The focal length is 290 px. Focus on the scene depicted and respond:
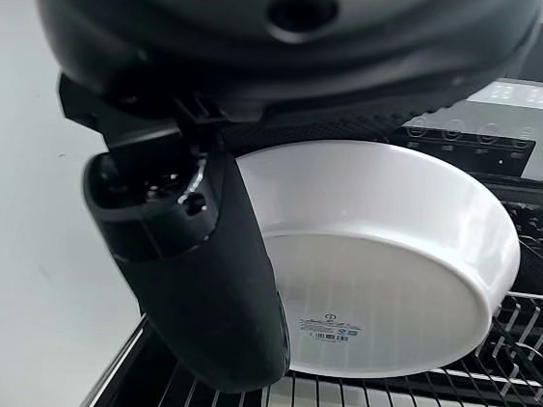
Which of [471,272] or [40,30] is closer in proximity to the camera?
[471,272]

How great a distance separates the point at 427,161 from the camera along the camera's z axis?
0.361 feet

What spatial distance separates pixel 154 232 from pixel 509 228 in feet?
0.468

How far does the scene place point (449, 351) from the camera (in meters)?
0.169

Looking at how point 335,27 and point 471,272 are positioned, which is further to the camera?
point 471,272

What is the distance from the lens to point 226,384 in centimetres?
8.1

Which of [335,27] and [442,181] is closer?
[335,27]

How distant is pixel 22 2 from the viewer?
191 mm

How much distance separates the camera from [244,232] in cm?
6.8

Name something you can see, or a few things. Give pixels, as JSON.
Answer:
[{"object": "white bowl", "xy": [389, 262]}]

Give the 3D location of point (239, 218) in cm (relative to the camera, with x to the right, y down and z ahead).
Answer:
(-0.7, 0.3, 6.7)

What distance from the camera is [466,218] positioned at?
114 mm

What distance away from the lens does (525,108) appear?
18.6cm

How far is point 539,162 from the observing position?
0.197 m

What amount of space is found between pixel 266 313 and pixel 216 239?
28 mm

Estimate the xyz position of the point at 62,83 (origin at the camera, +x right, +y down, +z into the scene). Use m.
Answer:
(-0.040, -0.023, 0.056)
